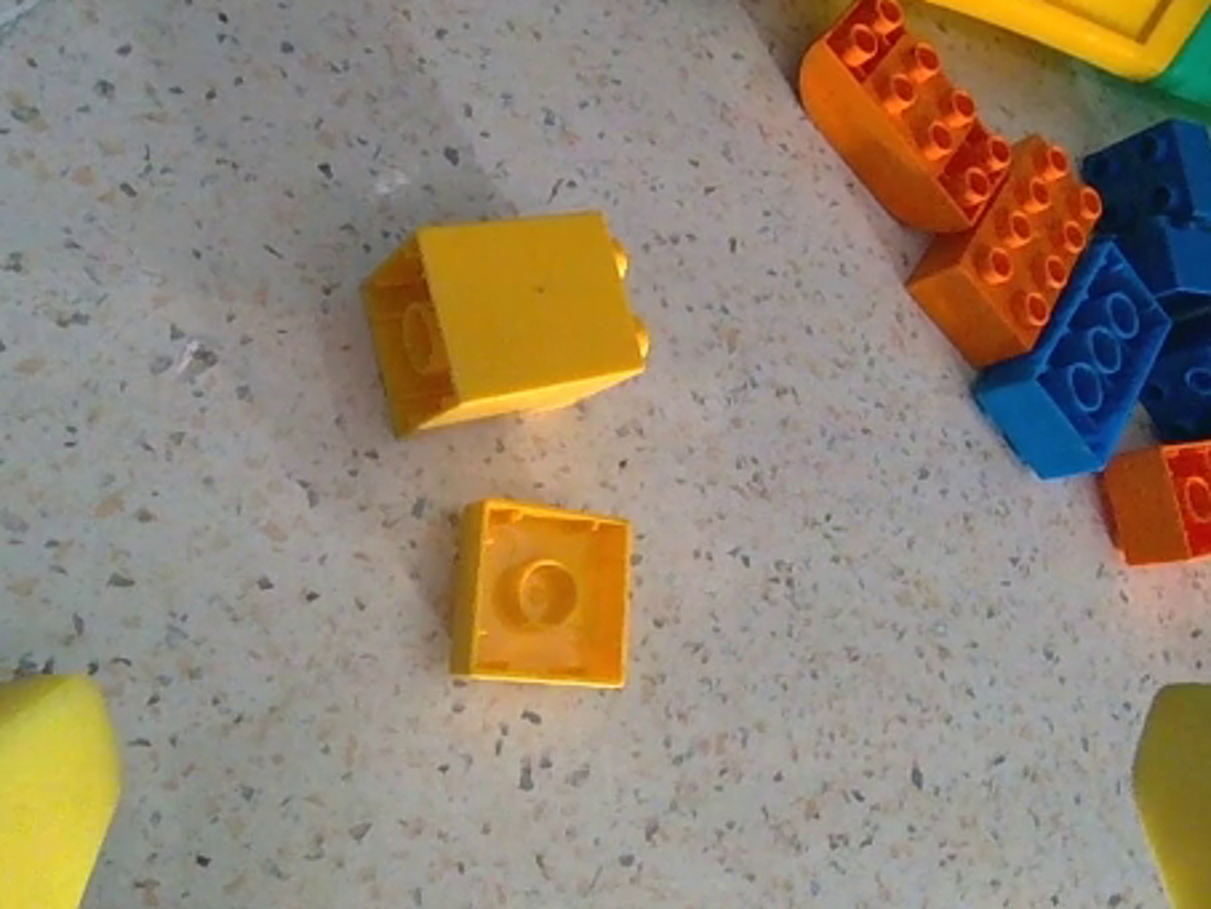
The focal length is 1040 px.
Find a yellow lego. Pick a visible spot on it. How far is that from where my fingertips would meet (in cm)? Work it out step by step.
Where the fingertips would meet: pixel (622, 734), depth ≈ 9.3 cm
Yellow lego: pixel (497, 315), depth ≈ 17.9 cm
Ahead = object depth - fingertip depth = 17.9 - 9.3 = 8.6 cm
Right of the fingertips ≈ -2.0 cm
Down from the fingertips ≈ -4.1 cm
Distance = √(ahead² + right² + down²) = √(8.6² + (-2.0)² + (-4.1)²) = 9.7 cm
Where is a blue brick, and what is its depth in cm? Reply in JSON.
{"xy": [1062, 401], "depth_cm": 27.0}
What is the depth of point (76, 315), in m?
0.17
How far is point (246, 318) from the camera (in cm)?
18.9
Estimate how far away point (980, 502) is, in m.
0.27
